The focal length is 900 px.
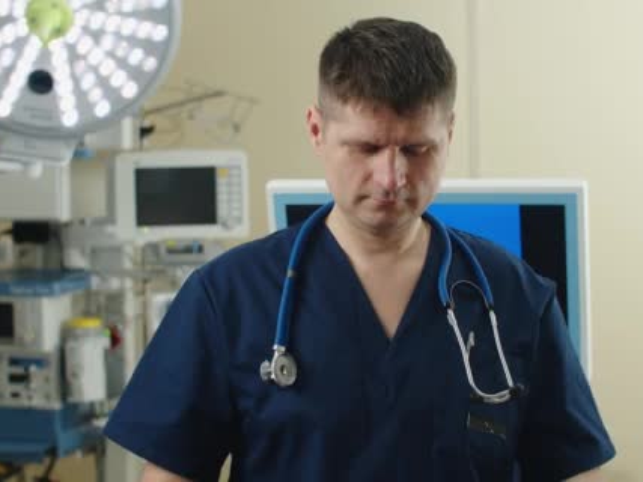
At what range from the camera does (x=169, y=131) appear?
3.26 m

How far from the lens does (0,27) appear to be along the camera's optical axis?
1080 mm

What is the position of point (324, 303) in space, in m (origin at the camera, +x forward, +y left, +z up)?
(1.13, 0.00, -0.08)

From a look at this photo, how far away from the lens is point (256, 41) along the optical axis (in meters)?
3.20

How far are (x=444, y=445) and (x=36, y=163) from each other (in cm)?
61

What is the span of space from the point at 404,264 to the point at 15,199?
158cm

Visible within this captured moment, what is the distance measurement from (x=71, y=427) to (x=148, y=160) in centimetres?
76

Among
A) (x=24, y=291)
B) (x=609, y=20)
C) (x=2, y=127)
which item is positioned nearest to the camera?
(x=2, y=127)

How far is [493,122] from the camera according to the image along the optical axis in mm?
3015

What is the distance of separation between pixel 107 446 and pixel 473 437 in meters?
1.72

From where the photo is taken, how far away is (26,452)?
2.34 m

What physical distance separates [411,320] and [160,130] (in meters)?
2.29

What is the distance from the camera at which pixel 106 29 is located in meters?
1.11

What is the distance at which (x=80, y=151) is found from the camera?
2397 mm

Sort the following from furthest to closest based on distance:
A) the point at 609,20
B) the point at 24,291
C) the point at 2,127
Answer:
the point at 609,20 > the point at 24,291 > the point at 2,127

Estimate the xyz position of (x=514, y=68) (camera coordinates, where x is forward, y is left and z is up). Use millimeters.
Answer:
(2986, -640, 572)

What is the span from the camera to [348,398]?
1.07 meters

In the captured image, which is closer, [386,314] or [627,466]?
[386,314]

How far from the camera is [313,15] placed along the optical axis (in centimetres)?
314

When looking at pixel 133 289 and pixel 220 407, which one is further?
pixel 133 289

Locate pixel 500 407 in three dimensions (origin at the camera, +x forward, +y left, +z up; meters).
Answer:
(1.08, -0.22, -0.20)

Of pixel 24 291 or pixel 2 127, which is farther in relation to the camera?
pixel 24 291

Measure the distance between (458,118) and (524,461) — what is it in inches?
81.1
